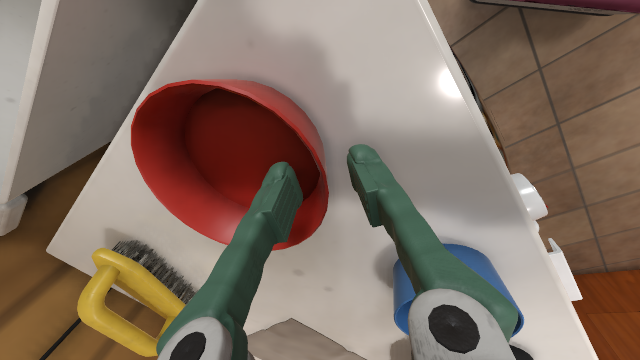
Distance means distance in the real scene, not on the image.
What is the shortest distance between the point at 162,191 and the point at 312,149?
0.413ft

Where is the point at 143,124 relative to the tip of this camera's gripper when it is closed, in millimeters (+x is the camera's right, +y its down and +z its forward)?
(-109, -31, 2)

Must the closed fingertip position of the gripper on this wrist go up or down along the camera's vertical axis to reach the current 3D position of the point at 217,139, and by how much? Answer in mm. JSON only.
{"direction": "up", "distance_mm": 29}

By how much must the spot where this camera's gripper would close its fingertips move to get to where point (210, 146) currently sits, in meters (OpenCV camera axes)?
(-0.088, -0.024, 0.043)

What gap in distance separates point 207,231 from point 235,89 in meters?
0.126

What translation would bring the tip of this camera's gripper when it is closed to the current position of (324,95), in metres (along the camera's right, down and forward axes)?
(0.001, -0.052, 0.010)

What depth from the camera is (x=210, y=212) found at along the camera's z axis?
0.641 ft

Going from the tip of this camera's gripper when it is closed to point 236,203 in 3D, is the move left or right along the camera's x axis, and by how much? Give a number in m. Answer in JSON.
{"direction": "left", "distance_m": 0.079}

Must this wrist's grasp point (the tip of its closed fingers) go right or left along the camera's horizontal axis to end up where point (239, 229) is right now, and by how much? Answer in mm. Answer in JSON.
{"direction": "left", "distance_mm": 37}

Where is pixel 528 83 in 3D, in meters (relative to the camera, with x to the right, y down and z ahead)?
(0.762, -0.353, 0.833)

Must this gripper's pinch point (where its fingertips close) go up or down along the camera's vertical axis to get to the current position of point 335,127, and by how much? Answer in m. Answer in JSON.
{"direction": "up", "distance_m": 0.034}

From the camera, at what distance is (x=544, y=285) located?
211 millimetres

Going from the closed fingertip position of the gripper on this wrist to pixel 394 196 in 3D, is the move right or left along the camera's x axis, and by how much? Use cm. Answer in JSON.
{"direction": "right", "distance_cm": 2.7}

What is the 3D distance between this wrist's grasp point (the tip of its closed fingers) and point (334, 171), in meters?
0.043

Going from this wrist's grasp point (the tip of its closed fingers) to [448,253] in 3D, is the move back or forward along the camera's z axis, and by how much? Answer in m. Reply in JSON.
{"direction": "back", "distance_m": 0.071}

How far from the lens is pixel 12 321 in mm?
324

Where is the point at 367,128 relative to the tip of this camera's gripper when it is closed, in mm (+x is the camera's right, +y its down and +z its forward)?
(30, -32, 18)

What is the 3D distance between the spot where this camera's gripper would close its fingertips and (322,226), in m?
0.092

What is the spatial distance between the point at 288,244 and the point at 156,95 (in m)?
0.126

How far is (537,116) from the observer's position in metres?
0.889
